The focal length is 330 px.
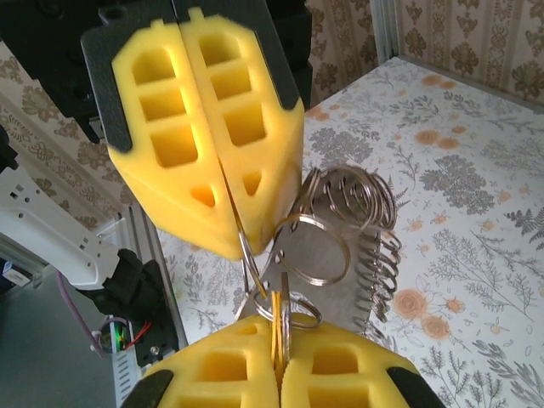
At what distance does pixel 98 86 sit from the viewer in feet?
0.273

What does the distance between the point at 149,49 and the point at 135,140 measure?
0.026 meters

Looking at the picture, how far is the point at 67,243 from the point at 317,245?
428 millimetres

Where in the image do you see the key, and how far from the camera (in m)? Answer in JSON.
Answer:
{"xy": [274, 311], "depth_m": 0.075}

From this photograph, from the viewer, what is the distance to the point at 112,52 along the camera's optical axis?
86 millimetres

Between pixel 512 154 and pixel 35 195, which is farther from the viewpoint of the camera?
pixel 512 154

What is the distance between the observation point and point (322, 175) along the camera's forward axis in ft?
0.336

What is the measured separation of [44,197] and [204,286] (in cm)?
28.8

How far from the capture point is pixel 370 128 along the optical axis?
68.8 cm

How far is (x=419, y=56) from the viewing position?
80.4 centimetres

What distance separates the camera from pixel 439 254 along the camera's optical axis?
1.546ft

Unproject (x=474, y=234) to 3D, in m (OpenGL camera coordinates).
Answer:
(0.287, -0.044, -0.472)

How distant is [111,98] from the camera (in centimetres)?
8.3

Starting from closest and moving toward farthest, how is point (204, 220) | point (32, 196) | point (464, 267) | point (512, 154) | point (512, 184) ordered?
point (204, 220)
point (32, 196)
point (464, 267)
point (512, 184)
point (512, 154)

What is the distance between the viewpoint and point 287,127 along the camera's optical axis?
0.277 ft

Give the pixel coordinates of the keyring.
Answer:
(357, 200)

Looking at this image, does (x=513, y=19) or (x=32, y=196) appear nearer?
(x=32, y=196)

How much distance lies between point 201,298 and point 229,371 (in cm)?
52.7

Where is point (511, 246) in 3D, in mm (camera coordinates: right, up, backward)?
(319, -58, -442)
